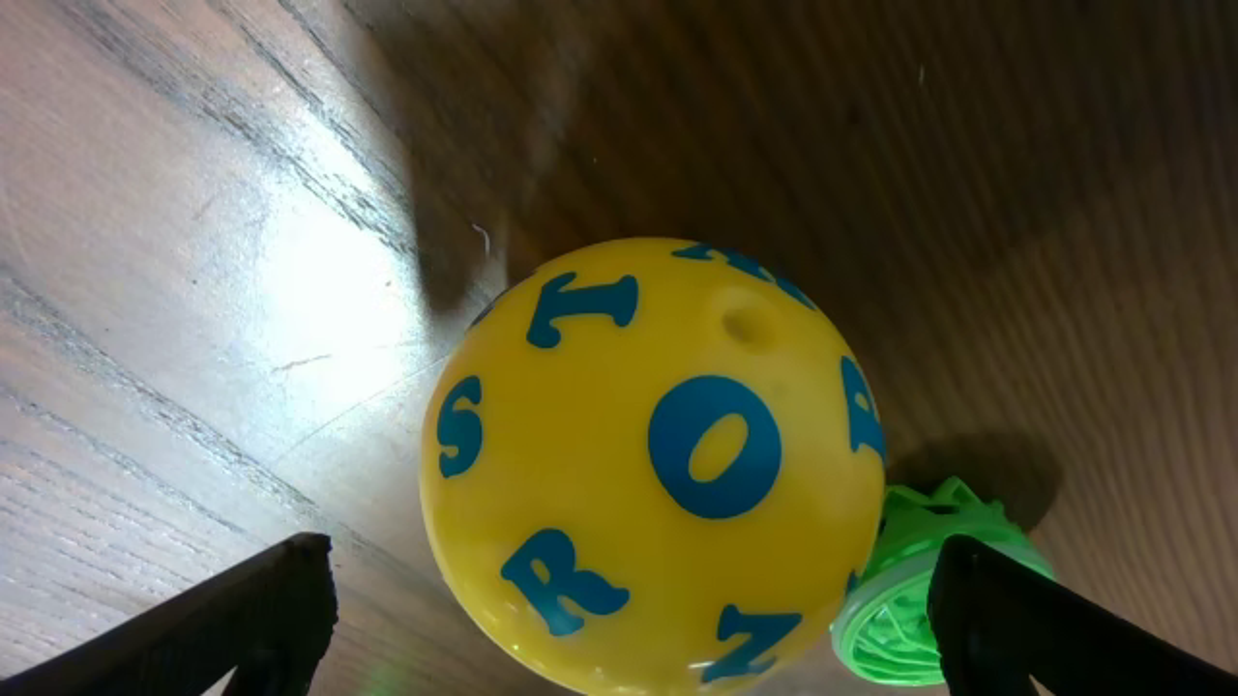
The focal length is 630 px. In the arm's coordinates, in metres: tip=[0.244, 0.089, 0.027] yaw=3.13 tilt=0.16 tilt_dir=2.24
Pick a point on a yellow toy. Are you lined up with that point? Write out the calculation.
Yellow toy: pixel (654, 445)
Spot straight below the gripper: (600, 403)
Error right in the image ≈ 0.003 m
Error up in the image ≈ 0.038 m (as if seen from straight overhead; perspective puts the point's pixel below the landing spot)
Image right, in the arm's axes = (cos(yaw), sin(yaw)) = (cos(3.13), sin(3.13)) = (-1.000, 0.012)
Image up, in the arm's axes = (-sin(yaw), cos(yaw)) = (-0.012, -1.000)
Move = error right × image right + error up × image up = 0.003 × (-1.000, 0.012) + 0.038 × (-0.012, -1.000) = (-0.003, -0.038) m
New position = tip + move = (0.244, 0.089) + (-0.003, -0.038) = (0.241, 0.051) m
Distance to move = √((-0.003)² + (-0.038)²) = 0.038 m
Lined up (within 0.02 m)? 0.038 ≥ 0.02, so no
